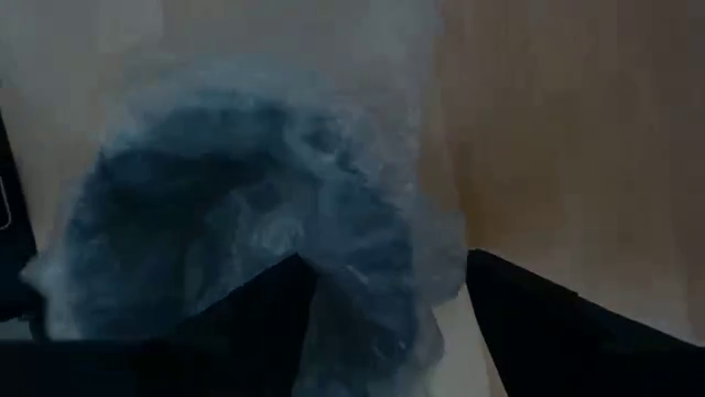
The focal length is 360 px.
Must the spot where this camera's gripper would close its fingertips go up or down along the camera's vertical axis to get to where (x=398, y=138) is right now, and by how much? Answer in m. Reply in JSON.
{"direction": "up", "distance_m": 0.046}

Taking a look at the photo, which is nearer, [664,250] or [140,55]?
[664,250]

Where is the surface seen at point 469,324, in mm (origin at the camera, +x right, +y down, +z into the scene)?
(54, 57, 164)

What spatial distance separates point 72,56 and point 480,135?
0.21 meters

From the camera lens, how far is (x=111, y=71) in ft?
0.60

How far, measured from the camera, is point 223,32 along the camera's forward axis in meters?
0.17

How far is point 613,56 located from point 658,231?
0.07m

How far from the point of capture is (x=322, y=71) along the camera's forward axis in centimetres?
16.3

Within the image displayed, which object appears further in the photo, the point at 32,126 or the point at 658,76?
the point at 32,126

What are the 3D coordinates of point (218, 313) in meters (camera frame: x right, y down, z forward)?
(-0.024, 0.020, 0.063)

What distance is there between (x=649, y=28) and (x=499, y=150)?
2.82 inches

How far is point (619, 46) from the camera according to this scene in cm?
14.1

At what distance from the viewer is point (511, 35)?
0.15 m

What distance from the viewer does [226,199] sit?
158 mm

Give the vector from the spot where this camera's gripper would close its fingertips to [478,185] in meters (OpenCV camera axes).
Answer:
(0.044, -0.025, 0.048)

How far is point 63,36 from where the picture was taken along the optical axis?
0.610 ft

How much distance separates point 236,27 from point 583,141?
0.16m

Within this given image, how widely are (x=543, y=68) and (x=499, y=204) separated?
0.06 m

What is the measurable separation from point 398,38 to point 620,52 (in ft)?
0.29

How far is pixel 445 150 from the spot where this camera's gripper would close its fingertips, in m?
0.07

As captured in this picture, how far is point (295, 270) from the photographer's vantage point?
0.08 meters

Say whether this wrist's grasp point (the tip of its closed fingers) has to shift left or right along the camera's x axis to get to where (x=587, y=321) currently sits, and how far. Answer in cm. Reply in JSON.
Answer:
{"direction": "right", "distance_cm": 3.0}

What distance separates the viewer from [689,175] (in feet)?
0.47

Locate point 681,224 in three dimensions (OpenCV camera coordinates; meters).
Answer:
(0.134, 0.010, 0.144)

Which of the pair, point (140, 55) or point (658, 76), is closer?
point (658, 76)
